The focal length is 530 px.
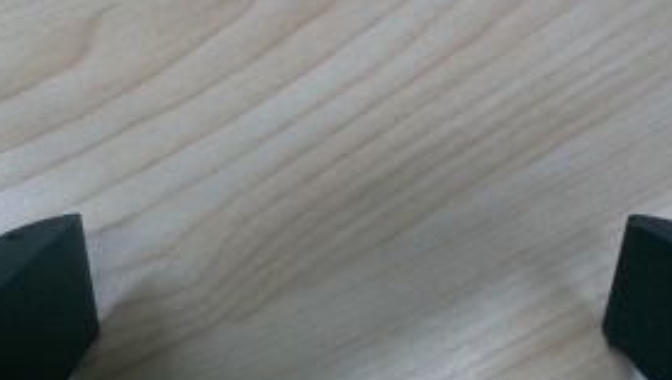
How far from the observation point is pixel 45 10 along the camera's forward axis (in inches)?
5.38

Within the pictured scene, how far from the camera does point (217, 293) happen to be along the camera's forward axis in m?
0.103

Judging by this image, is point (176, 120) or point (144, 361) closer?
point (144, 361)

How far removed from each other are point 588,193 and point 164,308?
3.67 inches

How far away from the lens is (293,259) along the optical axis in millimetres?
107

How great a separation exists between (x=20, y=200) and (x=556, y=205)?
0.116 metres

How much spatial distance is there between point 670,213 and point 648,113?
0.087ft

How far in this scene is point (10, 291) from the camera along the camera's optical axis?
2.56 inches

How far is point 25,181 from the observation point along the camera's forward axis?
0.369ft

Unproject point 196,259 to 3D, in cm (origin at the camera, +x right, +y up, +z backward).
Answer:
(-2.9, -1.4, -10.6)

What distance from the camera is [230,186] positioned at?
0.115 m

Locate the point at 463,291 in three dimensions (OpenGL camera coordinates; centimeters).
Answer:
(2.6, -2.0, -10.6)

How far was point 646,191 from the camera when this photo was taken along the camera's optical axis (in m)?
0.120

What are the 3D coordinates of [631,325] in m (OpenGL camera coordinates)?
(0.047, -0.021, -0.084)

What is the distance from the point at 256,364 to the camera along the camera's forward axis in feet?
0.317

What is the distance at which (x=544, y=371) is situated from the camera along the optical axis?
9.9cm

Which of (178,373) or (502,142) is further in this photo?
(502,142)

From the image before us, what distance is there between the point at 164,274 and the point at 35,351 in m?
0.036

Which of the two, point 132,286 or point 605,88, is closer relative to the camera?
point 132,286

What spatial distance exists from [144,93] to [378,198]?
61 mm

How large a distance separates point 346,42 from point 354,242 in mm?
54
